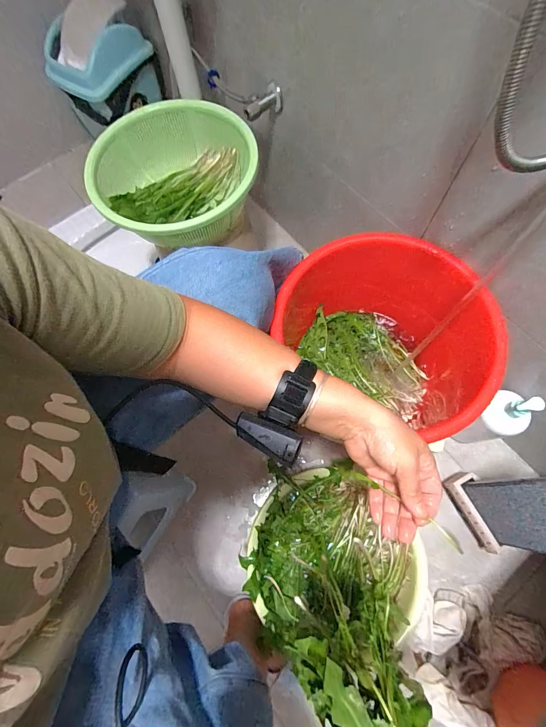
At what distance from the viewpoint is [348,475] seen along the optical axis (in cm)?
64.5

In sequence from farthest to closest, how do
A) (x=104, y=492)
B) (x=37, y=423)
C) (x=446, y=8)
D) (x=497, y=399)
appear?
(x=497, y=399), (x=446, y=8), (x=104, y=492), (x=37, y=423)

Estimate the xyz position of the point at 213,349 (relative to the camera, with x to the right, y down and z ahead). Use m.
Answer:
(-0.059, -0.014, 0.331)

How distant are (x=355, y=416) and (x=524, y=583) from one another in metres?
0.687

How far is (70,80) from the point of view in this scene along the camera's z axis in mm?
897

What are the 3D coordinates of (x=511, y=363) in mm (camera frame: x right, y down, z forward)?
(438, 0, 607)

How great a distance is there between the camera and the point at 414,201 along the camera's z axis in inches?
21.46

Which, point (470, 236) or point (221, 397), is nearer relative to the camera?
point (221, 397)

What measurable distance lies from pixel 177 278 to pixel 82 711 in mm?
433

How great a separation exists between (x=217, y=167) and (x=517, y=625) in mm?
1131

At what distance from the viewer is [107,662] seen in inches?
13.11

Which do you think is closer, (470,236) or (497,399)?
(470,236)

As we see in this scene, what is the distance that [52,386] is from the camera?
0.732ft

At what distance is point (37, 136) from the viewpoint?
3.494 ft

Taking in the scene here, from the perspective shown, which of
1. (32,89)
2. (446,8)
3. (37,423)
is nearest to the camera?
(37,423)

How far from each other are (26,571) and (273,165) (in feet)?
2.970

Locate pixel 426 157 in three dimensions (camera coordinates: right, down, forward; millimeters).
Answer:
(227, -305, 490)

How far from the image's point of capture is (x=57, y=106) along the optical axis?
39.53 inches

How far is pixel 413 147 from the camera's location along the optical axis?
504mm

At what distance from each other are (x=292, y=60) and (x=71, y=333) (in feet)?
2.251

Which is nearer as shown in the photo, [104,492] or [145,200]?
[104,492]

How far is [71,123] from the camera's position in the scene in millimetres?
1052

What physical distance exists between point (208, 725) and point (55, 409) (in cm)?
36.8
